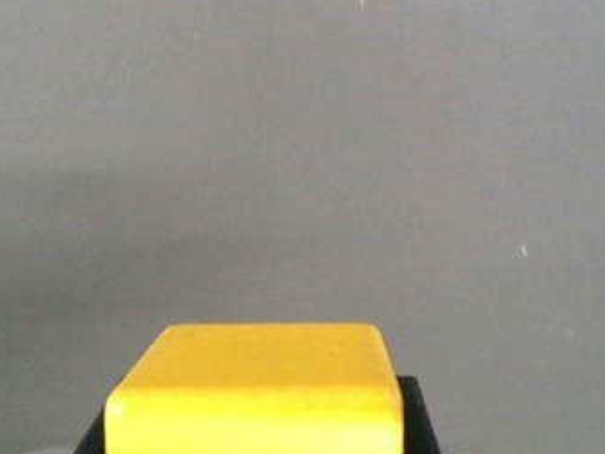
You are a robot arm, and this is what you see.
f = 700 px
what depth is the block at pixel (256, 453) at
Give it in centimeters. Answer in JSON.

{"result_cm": 11.8}

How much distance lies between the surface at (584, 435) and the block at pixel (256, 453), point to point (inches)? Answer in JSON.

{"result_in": 22.9}

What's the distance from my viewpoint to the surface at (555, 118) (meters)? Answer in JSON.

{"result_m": 0.533}

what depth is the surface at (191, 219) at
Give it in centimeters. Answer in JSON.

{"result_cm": 55.4}

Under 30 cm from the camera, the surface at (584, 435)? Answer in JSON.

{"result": false}

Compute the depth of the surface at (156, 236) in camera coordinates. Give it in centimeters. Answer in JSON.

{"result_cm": 55.8}

